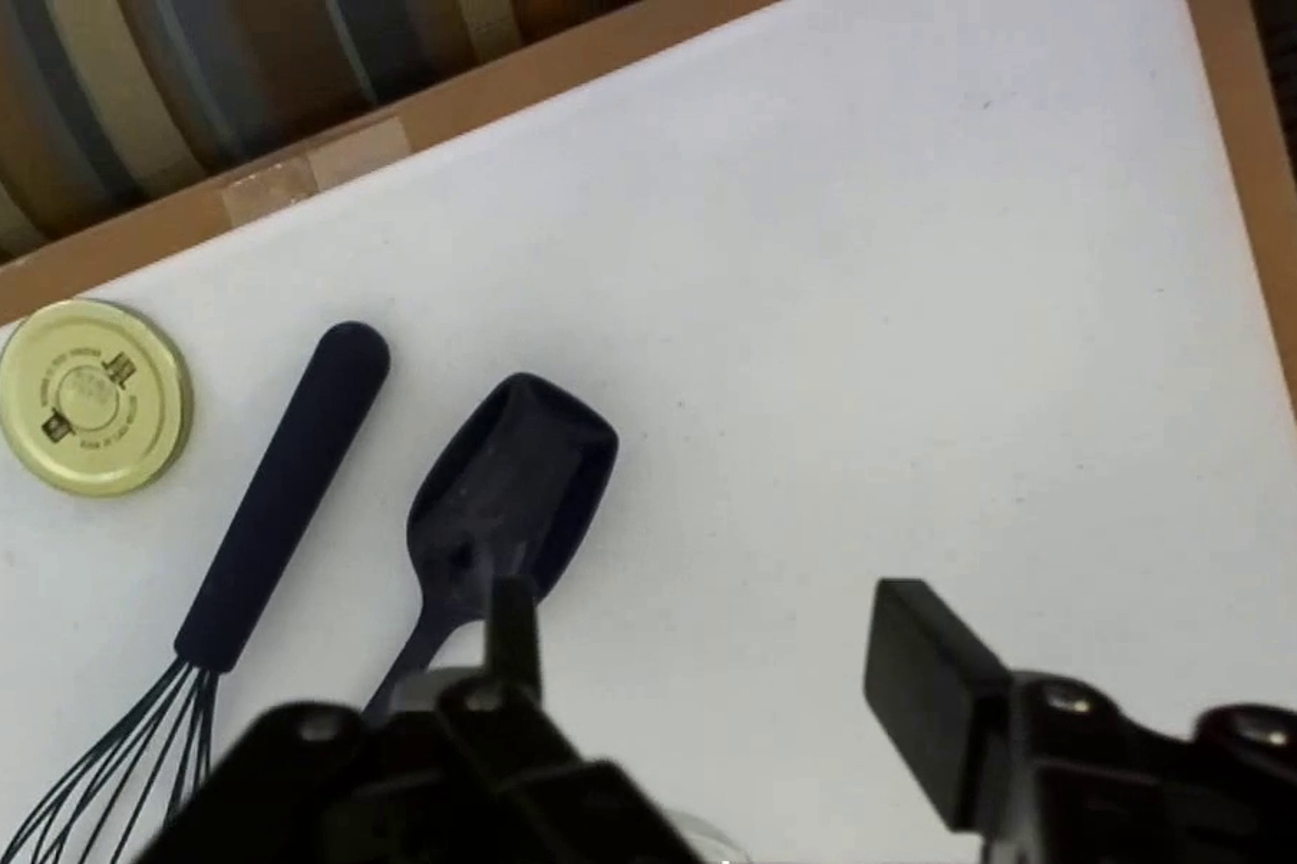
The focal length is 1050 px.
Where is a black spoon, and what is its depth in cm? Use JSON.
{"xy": [514, 490], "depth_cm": 33.3}
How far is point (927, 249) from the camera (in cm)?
33.2
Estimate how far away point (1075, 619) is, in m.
0.35
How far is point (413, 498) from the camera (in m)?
0.36
